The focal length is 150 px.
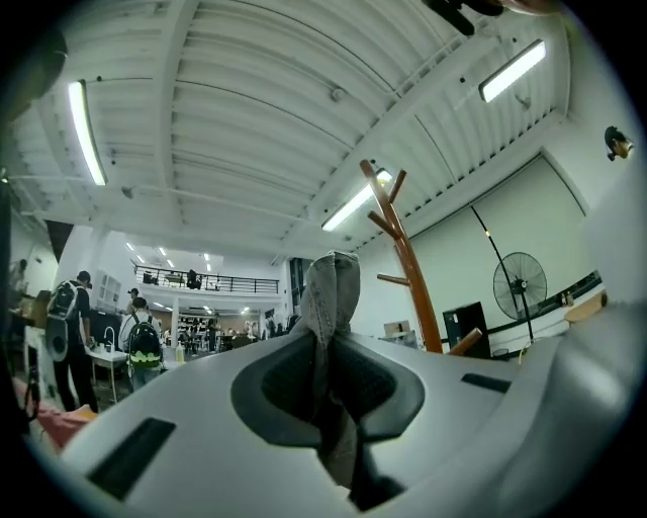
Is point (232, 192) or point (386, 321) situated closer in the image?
point (232, 192)

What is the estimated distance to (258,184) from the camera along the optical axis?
1.988 metres

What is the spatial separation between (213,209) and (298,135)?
6.007ft

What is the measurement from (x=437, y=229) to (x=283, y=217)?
125.07 inches

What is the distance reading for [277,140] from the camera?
57.83 inches

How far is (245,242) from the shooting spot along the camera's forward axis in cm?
295.2

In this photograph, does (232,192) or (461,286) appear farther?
(461,286)

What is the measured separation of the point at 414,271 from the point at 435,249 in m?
3.359

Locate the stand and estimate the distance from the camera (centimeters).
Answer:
(404,263), 32.2 centimeters

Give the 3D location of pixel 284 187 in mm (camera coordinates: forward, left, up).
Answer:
(2130, 586, 1002)

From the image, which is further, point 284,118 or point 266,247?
point 266,247

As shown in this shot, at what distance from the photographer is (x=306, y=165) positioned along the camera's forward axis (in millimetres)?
1848

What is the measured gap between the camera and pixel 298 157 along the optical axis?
5.649 feet

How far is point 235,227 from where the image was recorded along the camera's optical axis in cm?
271.8

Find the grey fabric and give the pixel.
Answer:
(331, 293)

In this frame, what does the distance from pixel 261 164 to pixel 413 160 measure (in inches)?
83.56

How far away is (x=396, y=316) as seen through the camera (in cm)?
320.2

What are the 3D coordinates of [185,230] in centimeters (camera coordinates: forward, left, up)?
(231.8, 263.4, 47.9)

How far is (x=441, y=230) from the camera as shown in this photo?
277.8 cm
